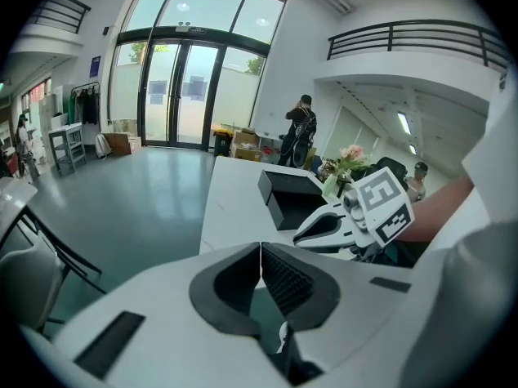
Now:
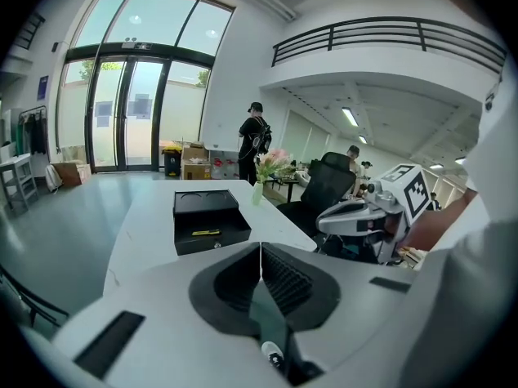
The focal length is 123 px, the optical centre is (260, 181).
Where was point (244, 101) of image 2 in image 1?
[298, 92]
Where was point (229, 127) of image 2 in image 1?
[281, 117]
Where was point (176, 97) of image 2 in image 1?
[230, 82]
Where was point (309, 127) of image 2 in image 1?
[359, 127]
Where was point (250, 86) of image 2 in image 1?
[304, 77]
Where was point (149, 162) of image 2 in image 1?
[199, 142]
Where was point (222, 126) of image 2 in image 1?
[274, 115]
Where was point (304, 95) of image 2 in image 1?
[358, 93]
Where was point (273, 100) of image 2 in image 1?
[326, 94]
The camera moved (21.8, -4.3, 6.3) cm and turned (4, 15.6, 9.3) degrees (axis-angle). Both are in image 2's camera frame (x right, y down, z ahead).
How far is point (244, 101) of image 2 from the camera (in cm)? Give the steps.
Same point in image 1: (298, 92)
Lens distortion: too large to triangulate
Estimated depth ~ 267.3 cm
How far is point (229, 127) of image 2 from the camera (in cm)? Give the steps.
Same point in image 1: (281, 117)
Lens distortion: too large to triangulate
Estimated depth ~ 275.8 cm
